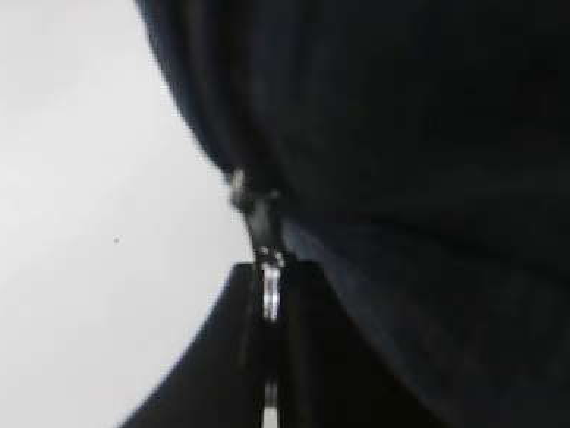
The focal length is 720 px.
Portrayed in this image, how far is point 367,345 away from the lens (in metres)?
0.09

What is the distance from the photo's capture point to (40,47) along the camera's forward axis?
0.734ft

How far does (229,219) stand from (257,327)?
8.4 cm

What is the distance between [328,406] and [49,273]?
11.9 cm

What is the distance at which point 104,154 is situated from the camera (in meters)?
0.20

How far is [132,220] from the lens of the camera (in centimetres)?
18.5

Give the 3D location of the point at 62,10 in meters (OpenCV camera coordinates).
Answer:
(-0.073, -0.066, 0.232)

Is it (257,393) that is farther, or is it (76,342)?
(76,342)

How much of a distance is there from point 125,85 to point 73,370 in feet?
0.28

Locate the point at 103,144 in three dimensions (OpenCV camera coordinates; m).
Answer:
(-0.051, -0.019, 0.199)

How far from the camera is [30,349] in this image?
171 millimetres

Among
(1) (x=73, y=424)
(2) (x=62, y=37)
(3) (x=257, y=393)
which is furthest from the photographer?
(2) (x=62, y=37)

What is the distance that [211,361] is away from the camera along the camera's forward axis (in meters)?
0.09

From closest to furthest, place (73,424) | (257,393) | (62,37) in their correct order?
(257,393), (73,424), (62,37)

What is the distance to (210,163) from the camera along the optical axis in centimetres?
19.1

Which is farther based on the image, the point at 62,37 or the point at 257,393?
the point at 62,37

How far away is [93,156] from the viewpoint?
0.20 metres

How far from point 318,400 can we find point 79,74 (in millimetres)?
162

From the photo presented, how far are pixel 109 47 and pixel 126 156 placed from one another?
0.04 meters

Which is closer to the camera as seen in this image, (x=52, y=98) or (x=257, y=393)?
(x=257, y=393)

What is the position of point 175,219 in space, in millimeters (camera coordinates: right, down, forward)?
(-28, 1, 184)

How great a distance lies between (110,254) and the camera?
181 mm

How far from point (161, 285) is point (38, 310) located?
0.03 meters
